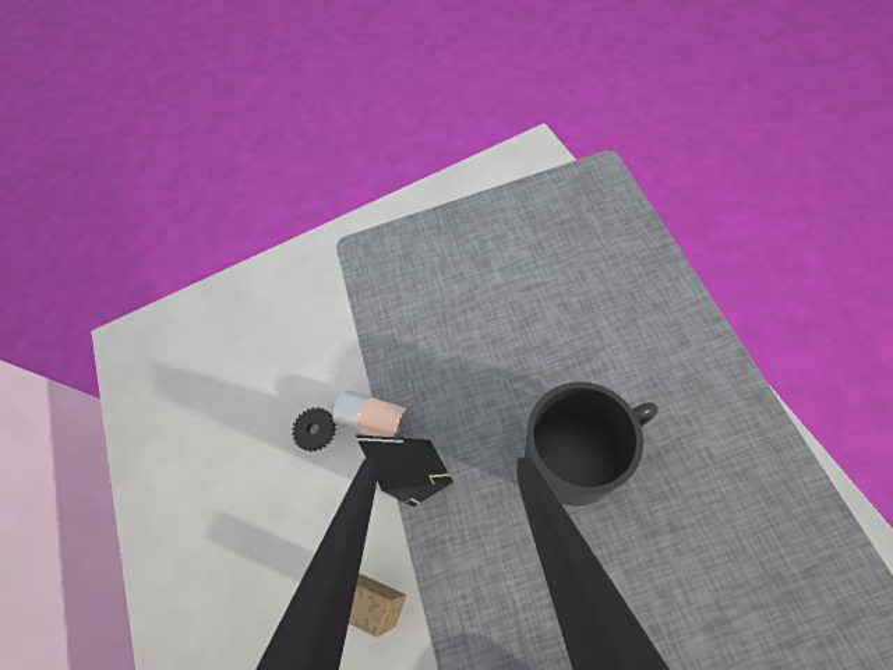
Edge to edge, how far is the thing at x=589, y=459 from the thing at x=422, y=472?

6.4cm

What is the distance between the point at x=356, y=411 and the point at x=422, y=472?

8.4cm

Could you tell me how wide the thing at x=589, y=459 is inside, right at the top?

7.1cm

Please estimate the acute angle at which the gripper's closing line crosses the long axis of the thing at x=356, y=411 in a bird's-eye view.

20 deg

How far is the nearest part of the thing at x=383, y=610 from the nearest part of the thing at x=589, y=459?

13.6cm

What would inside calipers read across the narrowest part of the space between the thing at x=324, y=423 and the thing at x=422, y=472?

6.1cm

